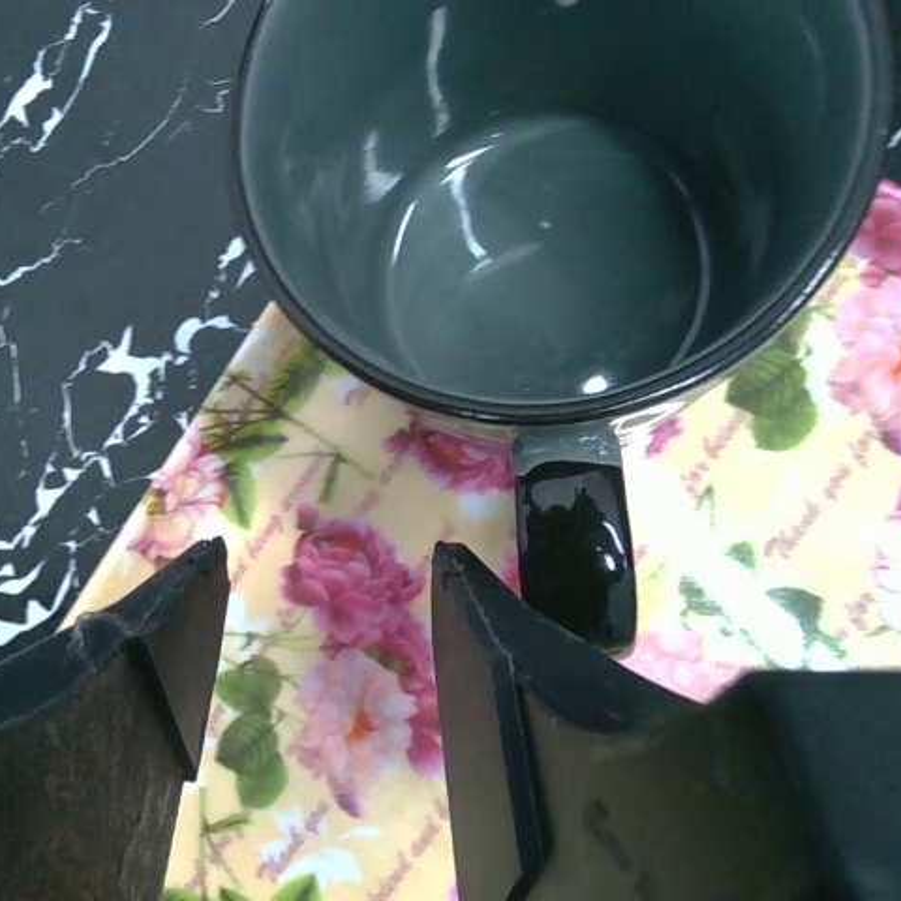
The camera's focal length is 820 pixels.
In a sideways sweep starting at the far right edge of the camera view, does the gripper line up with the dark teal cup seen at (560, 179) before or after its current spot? before
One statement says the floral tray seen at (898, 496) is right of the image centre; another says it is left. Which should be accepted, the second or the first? the first
